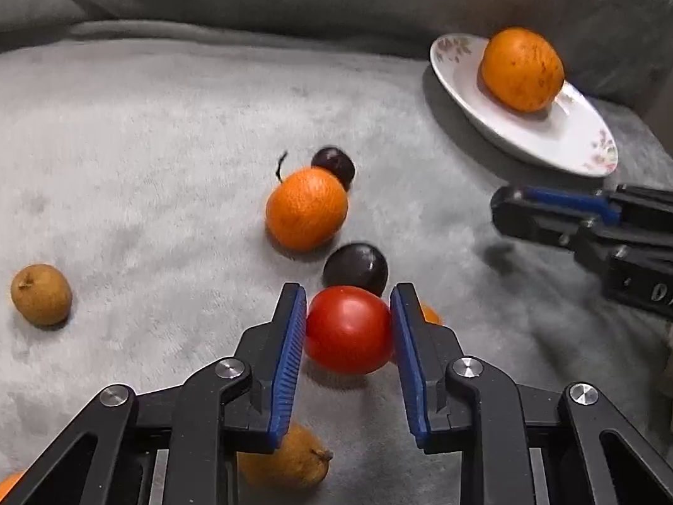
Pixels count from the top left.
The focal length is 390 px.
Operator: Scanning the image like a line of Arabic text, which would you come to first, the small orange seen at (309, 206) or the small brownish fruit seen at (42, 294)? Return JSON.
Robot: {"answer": "the small orange"}
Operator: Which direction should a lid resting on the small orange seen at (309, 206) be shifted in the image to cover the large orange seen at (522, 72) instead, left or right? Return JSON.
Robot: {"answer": "right"}
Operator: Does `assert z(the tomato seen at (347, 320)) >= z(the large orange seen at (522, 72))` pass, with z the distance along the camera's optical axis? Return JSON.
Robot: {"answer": "no"}
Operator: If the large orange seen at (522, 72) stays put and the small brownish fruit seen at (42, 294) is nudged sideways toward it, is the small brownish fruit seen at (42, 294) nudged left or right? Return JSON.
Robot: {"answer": "right"}
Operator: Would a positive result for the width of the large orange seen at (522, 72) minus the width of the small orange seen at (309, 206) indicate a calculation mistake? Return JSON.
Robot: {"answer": "no"}
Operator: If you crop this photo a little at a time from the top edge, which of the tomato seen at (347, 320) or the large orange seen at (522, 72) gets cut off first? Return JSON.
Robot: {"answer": "the large orange"}
